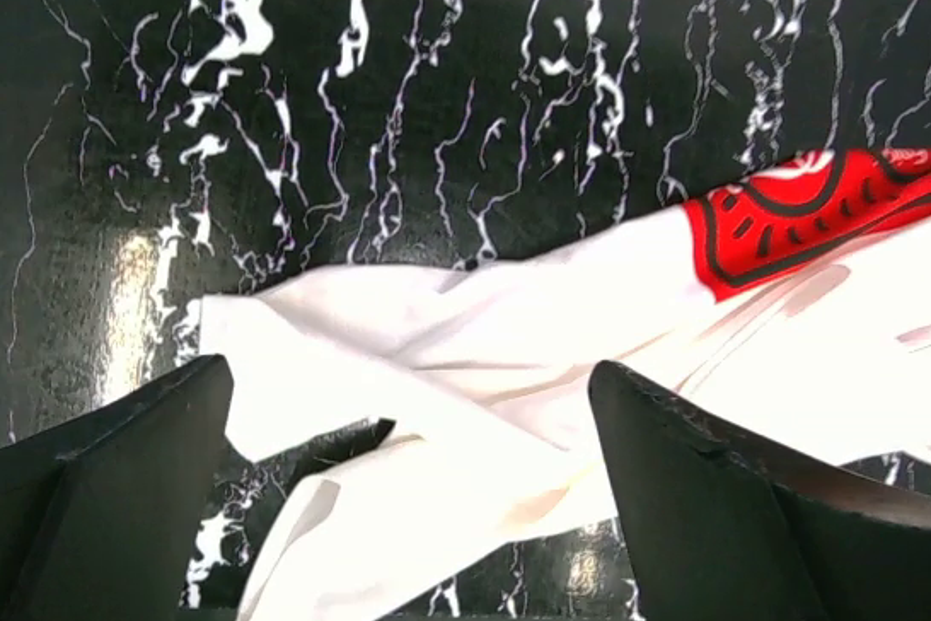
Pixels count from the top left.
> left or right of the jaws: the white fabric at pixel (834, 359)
right
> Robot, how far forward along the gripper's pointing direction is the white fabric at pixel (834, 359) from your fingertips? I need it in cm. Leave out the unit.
12.5
